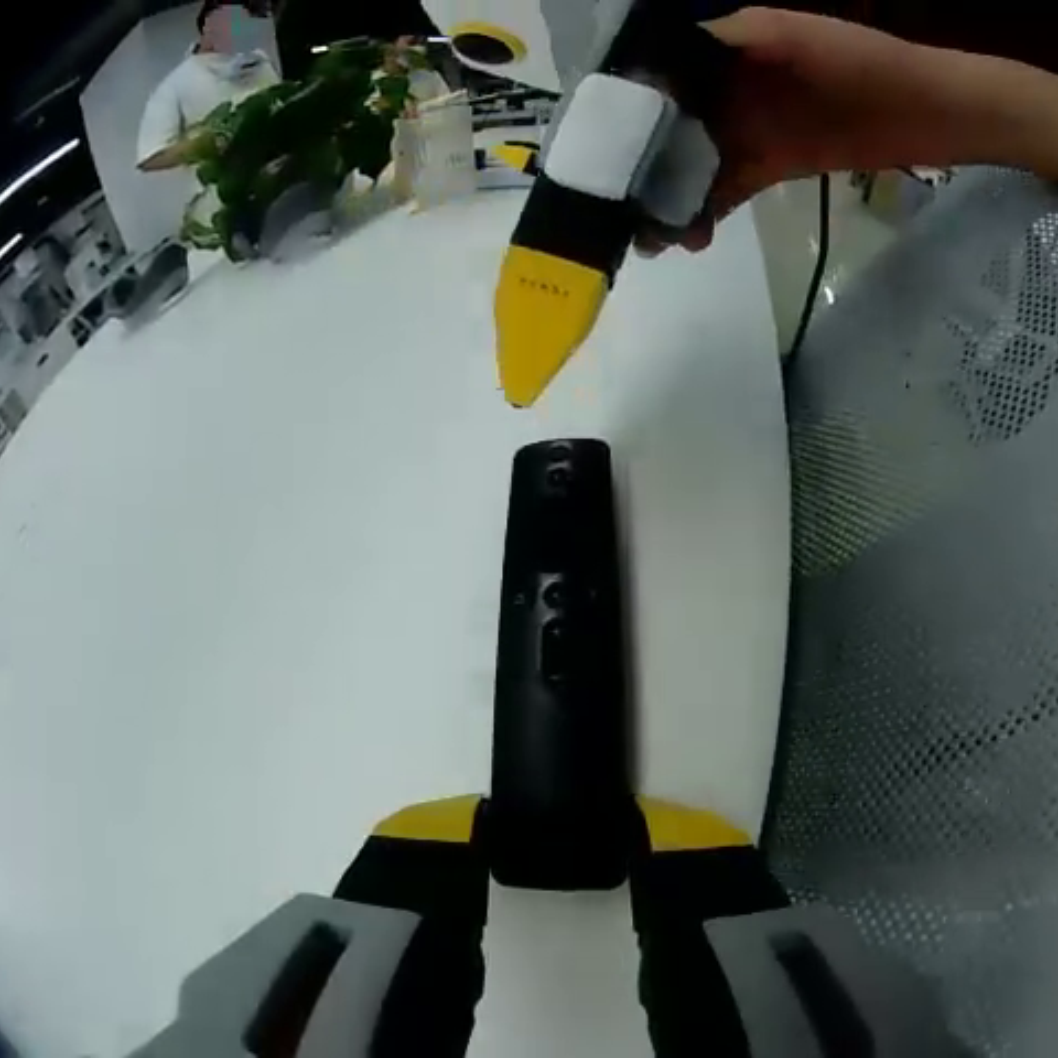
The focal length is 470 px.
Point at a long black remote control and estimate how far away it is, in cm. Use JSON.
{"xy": [563, 814], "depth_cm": 9.9}
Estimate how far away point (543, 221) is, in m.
0.086
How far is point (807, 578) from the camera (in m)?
0.156
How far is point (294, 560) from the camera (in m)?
0.168
